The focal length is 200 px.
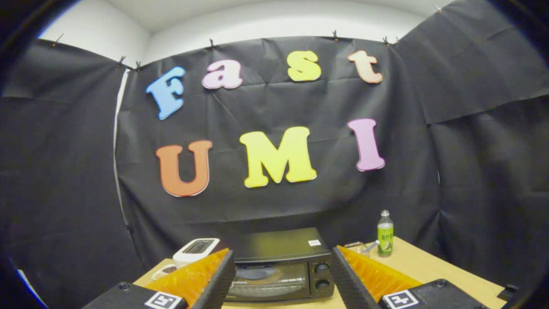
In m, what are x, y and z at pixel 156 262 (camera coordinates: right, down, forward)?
(-0.657, 0.640, 0.814)

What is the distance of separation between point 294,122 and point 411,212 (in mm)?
839

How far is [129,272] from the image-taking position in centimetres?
71.2

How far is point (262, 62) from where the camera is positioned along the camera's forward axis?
113.0 centimetres

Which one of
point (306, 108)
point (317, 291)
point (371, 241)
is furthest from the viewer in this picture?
point (306, 108)

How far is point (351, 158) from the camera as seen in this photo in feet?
3.079

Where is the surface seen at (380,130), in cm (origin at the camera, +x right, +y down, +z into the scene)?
(56.3, -16.4, 98.3)

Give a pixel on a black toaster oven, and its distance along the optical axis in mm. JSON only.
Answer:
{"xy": [278, 267], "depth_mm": 397}

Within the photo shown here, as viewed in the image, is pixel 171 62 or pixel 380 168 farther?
pixel 171 62

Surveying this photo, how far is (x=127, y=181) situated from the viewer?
89.2 cm

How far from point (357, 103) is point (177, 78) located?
3.628ft

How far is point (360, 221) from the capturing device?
0.870 meters

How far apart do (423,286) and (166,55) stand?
172.8 centimetres

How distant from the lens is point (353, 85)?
107.9 cm

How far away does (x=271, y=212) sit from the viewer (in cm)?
87.4

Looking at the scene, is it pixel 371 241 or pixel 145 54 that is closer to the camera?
pixel 371 241

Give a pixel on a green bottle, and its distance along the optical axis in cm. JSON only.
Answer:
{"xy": [385, 234], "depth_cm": 57.8}

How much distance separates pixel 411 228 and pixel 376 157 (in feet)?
1.633

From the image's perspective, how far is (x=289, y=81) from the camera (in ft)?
3.601
